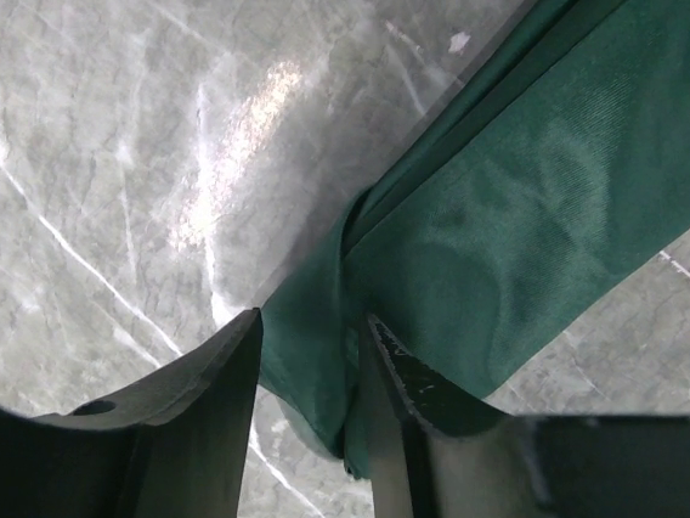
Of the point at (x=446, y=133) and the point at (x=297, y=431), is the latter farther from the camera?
yes
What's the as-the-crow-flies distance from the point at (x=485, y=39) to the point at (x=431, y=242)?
0.062 metres
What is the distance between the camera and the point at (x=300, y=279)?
0.157 metres
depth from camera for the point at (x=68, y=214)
0.165 metres
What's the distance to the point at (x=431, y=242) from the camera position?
0.150 metres
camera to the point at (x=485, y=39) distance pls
0.141 metres
